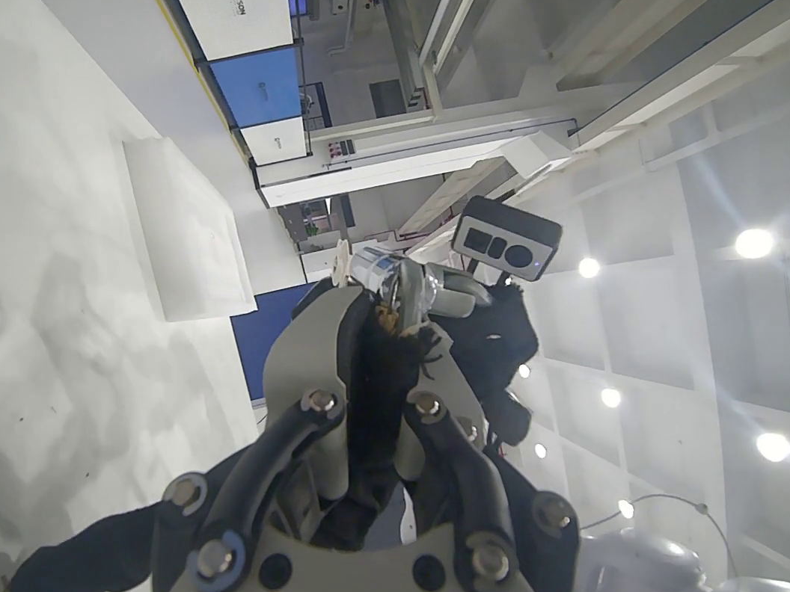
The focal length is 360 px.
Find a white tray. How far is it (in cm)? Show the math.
Pixel: (182, 241)
Opposite edges: (166, 137), (211, 317)
Span in pixels = sqrt((211 - 166)^2 + (317 - 137)^2) = 186 px
Real span ≈ 20.6 cm
Distance = focal length * real span / span in pixels = 360 * 20.6 / 186 = 39.9 cm
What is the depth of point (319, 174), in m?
5.222
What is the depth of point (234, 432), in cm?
52.4
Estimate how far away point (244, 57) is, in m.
3.506
